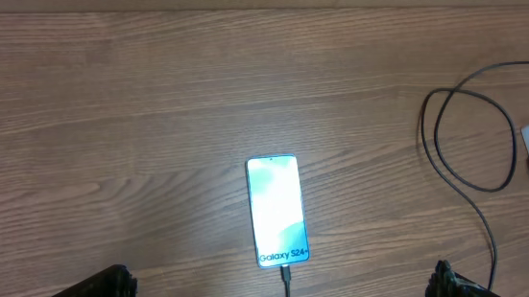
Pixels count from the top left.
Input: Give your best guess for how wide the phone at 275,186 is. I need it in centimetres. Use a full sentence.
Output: The width of the phone at 275,186 is 7.4 centimetres.
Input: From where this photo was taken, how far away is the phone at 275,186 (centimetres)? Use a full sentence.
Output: The camera sees the phone at 275,186 at a depth of 45.9 centimetres.
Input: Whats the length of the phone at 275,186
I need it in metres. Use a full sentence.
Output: The true length of the phone at 275,186, not its pixel size, is 0.156 metres.
